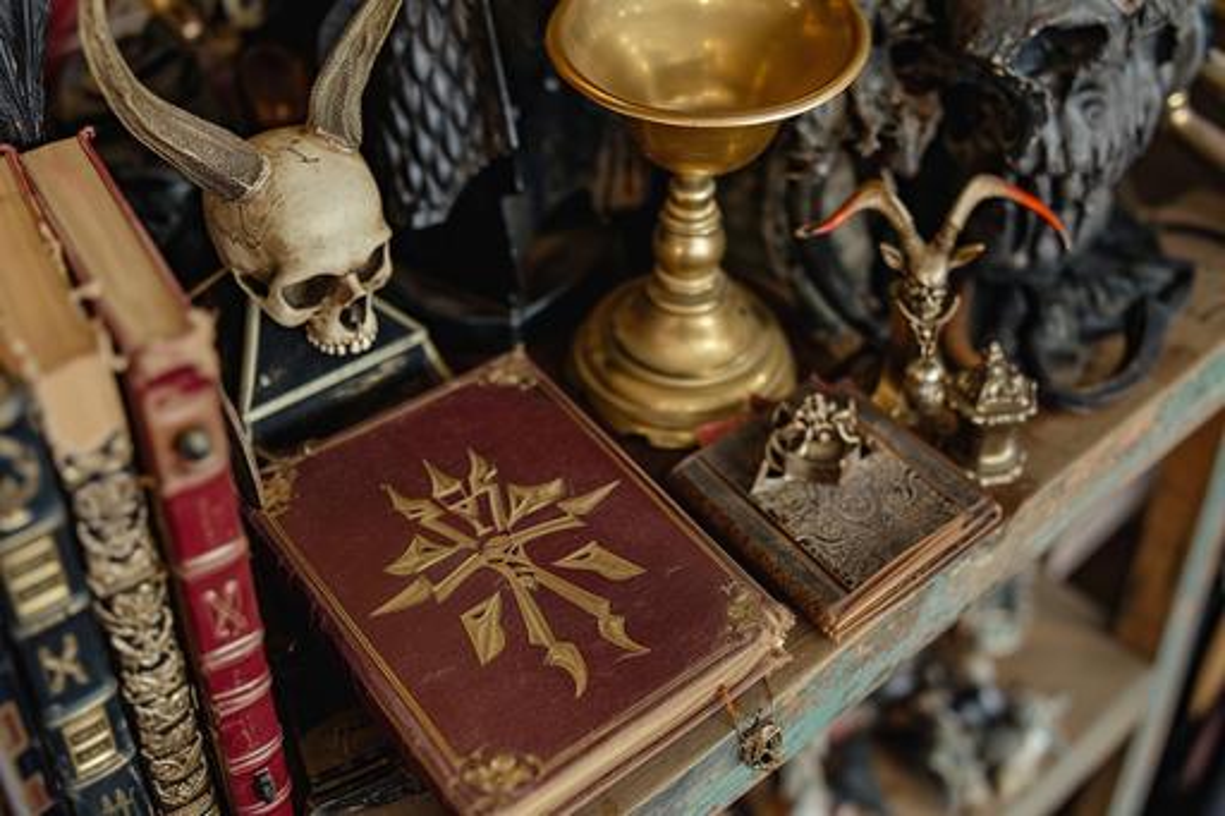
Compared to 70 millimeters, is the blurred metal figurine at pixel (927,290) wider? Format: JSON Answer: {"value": true}
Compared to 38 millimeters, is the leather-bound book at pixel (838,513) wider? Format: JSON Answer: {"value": true}
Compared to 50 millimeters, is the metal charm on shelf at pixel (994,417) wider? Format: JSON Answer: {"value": false}
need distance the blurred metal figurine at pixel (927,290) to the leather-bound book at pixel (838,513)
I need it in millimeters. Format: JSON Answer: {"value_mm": 98}
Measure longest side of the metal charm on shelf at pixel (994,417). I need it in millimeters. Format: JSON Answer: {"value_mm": 57}
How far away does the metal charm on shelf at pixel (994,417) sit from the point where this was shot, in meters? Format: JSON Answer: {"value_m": 0.897}
